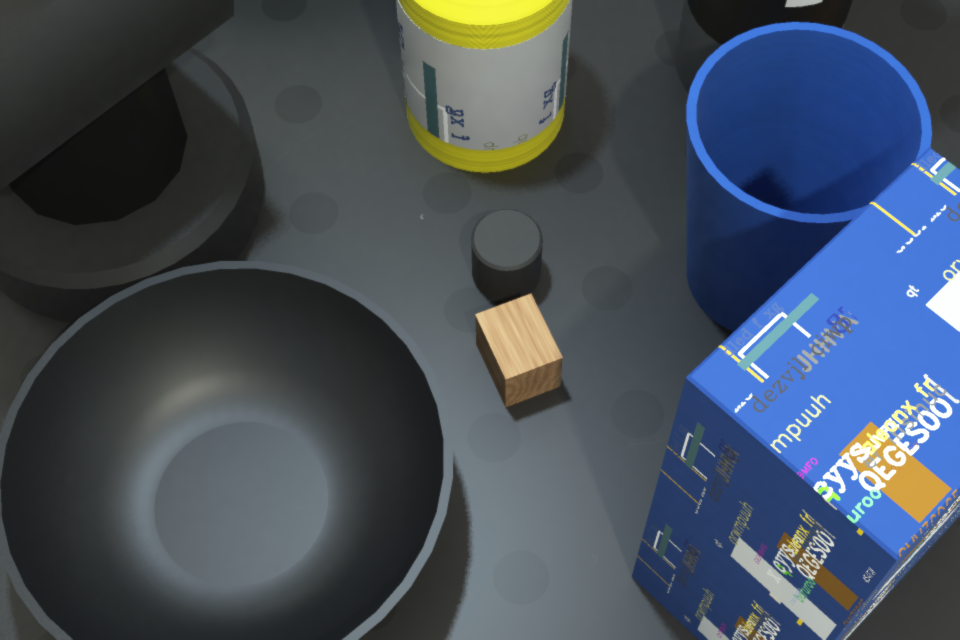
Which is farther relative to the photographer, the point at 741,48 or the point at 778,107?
the point at 778,107

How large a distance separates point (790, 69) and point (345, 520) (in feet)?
0.683

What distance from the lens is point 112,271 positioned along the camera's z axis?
19.42 inches

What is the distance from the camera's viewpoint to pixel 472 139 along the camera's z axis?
53.2 cm

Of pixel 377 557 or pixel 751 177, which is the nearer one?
pixel 377 557

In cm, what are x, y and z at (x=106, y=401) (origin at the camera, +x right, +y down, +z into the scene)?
(-12.6, 2.7, 49.0)

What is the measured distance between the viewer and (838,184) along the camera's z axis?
50.3cm

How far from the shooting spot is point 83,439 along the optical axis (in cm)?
48.4

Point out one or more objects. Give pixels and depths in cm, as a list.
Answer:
- cup [789, 152]: 50.7 cm
- cylinder [506, 254]: 50.6 cm

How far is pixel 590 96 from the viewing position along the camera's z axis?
0.567 meters

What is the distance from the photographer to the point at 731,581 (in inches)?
16.09

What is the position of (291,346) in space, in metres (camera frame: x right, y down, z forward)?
(-0.065, 0.009, 0.500)

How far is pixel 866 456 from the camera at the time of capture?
0.331 m

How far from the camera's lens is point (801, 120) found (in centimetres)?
49.3

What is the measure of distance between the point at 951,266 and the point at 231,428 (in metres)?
0.252

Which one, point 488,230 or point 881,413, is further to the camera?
point 488,230

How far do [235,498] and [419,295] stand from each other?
99 millimetres

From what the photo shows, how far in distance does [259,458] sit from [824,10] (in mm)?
248
